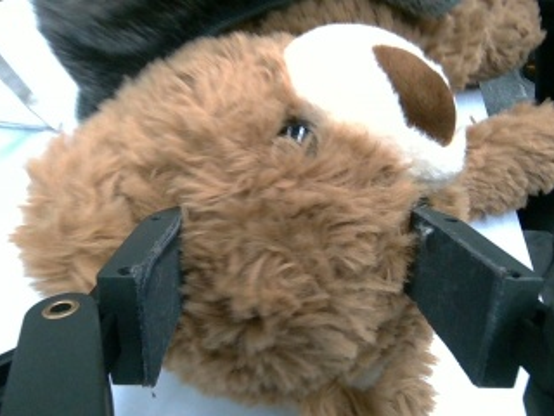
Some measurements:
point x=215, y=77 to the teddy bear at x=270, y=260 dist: 64 millimeters
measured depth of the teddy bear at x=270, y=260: 82 millimeters
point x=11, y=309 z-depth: 177 millimeters
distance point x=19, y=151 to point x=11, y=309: 124 millimeters
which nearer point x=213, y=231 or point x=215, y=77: point x=213, y=231
